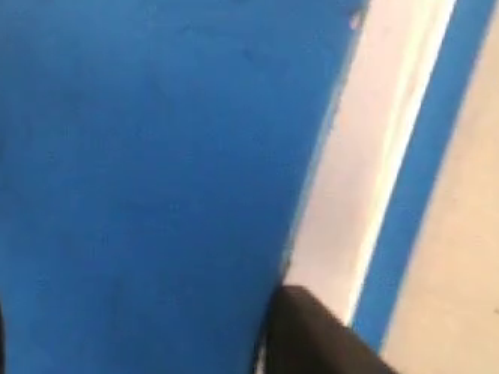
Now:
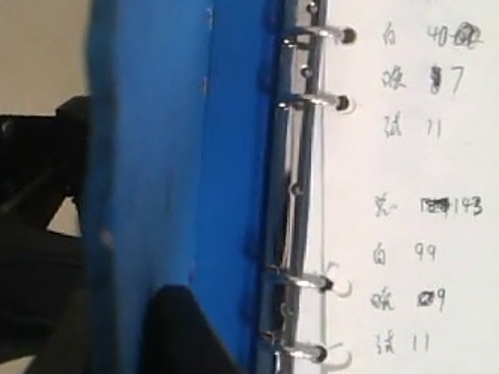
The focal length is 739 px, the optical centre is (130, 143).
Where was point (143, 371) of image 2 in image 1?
on the gripper
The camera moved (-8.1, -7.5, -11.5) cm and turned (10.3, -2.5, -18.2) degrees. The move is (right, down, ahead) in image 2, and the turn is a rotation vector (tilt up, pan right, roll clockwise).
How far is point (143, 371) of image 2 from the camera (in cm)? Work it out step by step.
Match in image 1: it moves with the camera, so can't triangulate
Depth ≈ 9.1 cm
